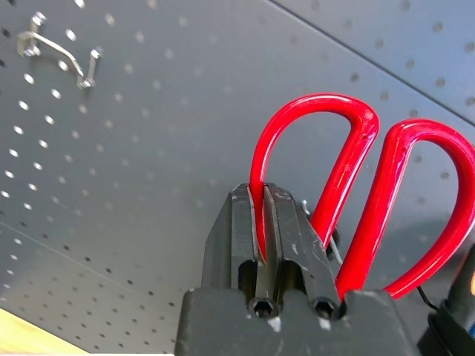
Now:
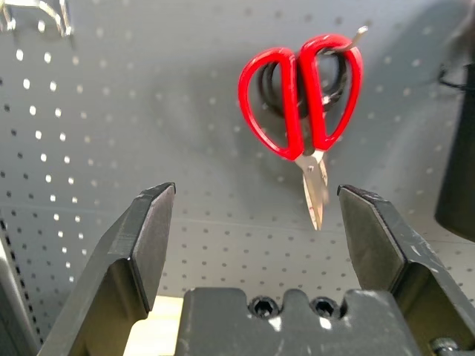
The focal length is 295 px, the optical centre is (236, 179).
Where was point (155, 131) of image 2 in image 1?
[134, 202]
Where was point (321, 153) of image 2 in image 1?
hidden
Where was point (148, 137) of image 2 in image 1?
[125, 204]
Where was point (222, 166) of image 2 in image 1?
[184, 258]
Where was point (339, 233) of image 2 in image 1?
out of view
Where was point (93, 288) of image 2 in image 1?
on the gripper
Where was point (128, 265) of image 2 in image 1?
on the gripper
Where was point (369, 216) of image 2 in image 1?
on the gripper
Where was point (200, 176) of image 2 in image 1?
[159, 258]
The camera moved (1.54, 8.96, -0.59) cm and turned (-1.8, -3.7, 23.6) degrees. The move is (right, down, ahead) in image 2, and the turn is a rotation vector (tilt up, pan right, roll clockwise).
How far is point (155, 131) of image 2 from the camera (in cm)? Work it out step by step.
In image 1: (134, 202)
Lens distortion: small
Corrected for the turn = (134, 202) rotated by (1.8, 3.7, -23.6) degrees = (170, 227)
Shift in y = 227 - 131 = 96 px
Pixels from centre = 227 - 179 = 48 px
Depth = (focal length · move down - pixels from centre · move ahead) / shift = (295 · 8.96 - 48 · (-0.59)) / 96 = (2643.2 - (-28.32)) / 96 = 2671.52 / 96 = 27.8 cm
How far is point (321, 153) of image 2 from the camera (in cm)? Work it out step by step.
In image 1: hidden, so can't triangulate
Estimated depth ≈ 24.4 cm
